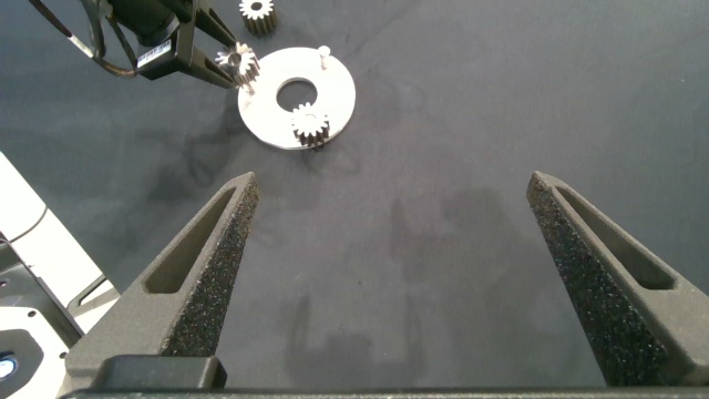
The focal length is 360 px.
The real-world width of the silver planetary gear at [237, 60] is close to 1.6 inches.
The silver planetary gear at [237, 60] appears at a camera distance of 15.5 inches.
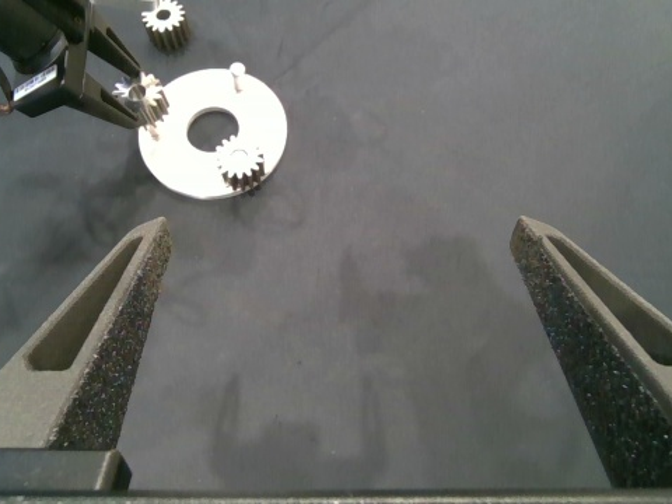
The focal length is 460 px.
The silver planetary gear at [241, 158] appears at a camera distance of 15.5 inches.
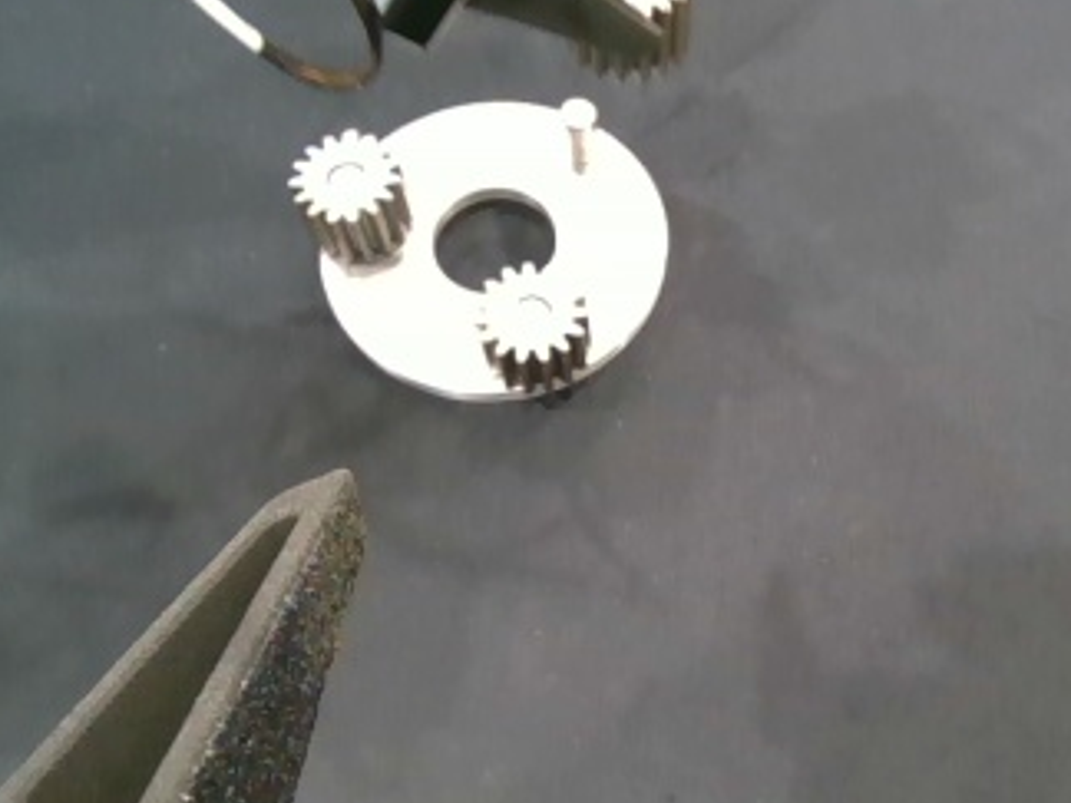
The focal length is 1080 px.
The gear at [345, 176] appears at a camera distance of 15.9 inches.
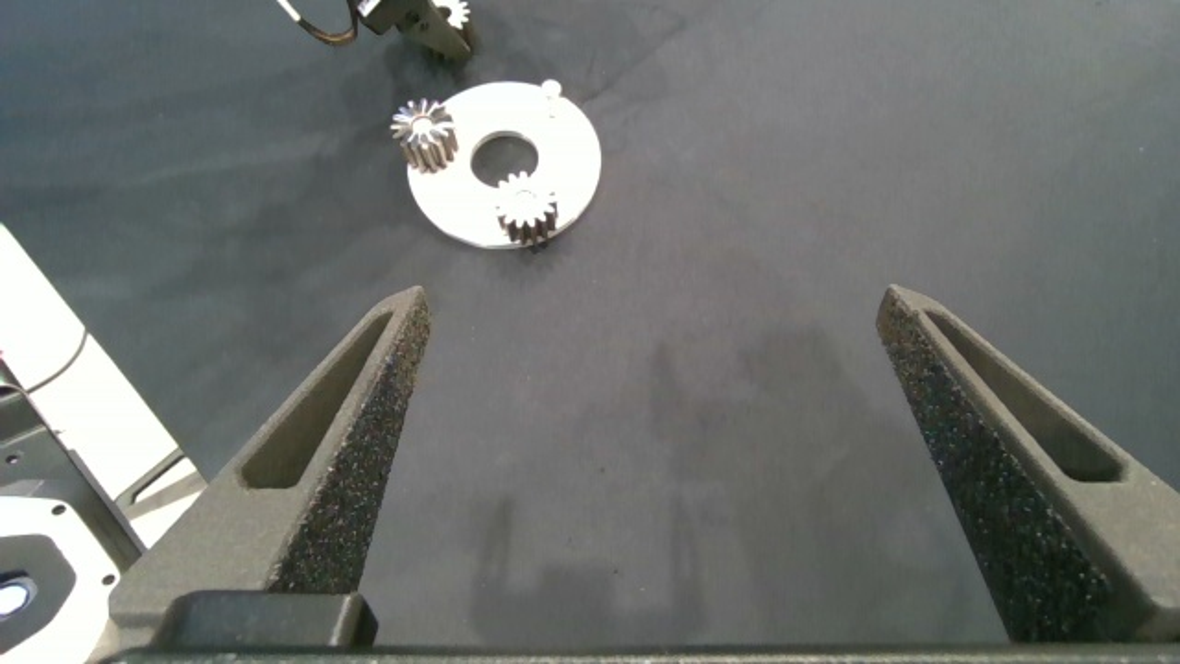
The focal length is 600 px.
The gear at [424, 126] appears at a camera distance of 15.8 inches.
